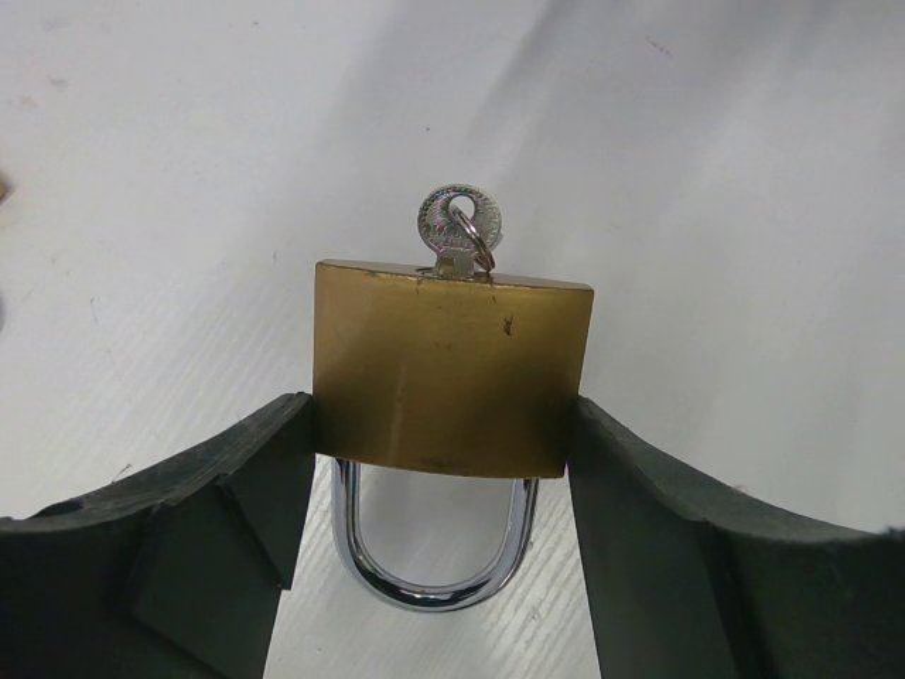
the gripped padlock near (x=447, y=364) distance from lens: 13 centimetres
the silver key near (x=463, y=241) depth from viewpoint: 14 centimetres
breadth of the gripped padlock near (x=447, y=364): 7 centimetres
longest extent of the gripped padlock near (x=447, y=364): 12 centimetres
